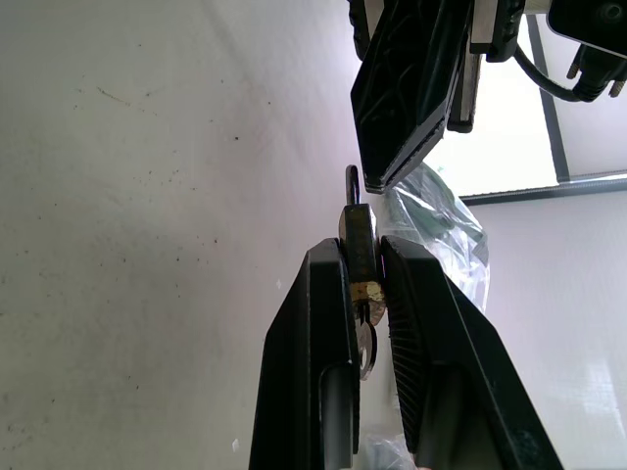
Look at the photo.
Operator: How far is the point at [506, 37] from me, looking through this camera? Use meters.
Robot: Looks like 0.122 m.
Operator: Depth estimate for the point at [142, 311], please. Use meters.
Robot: I'd estimate 0.151 m.
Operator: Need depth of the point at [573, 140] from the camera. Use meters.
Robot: 0.923 m.
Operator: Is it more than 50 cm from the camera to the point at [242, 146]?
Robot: no
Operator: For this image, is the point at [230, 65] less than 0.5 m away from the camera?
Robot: yes
